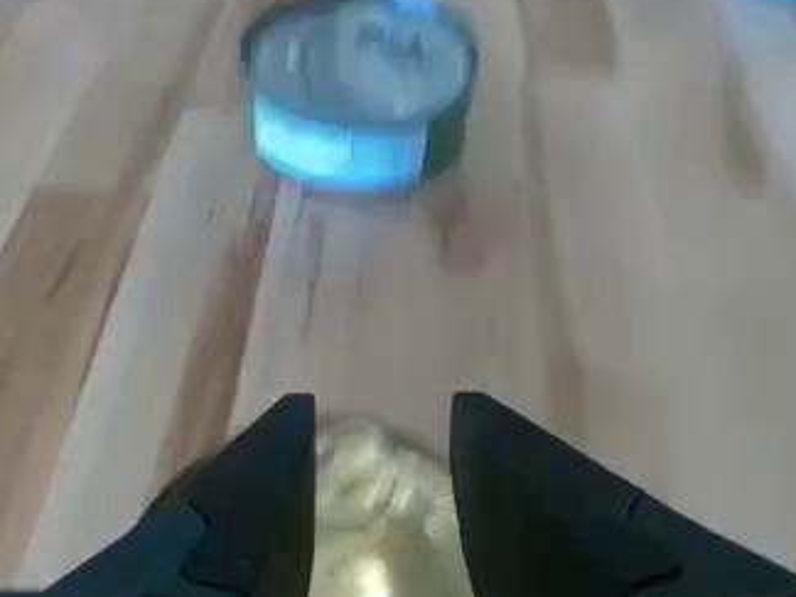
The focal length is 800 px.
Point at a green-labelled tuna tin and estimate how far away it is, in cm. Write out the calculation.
Position in the image: (359, 55)
Opposite edges: (251, 88), (470, 88)
Size in pixels = 470 - 251 = 219 px
Actual size ≈ 7.3 cm
Distance = focal length * actual size / size in pixels = 800 * 7.3 / 219 = 26.7 cm
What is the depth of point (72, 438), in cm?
21.8
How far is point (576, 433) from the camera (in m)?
0.219
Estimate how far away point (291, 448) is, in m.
0.086
